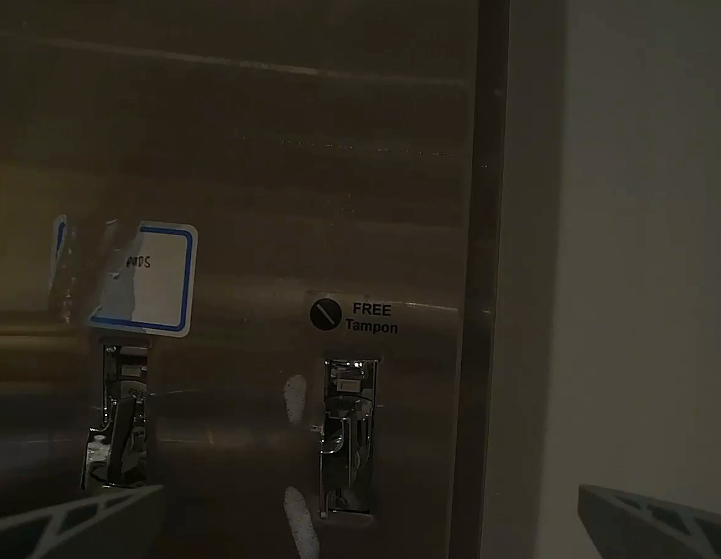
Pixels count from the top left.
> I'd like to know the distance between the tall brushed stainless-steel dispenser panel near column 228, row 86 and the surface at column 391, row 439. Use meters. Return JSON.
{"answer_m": 0.200}
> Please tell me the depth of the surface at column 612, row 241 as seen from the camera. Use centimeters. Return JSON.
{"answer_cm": 34.4}
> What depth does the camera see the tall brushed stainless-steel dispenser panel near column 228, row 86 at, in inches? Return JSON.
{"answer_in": 12.4}
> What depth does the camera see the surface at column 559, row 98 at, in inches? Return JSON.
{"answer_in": 13.8}
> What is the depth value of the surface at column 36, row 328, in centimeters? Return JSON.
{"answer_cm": 32.7}
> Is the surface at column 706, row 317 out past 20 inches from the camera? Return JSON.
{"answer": false}
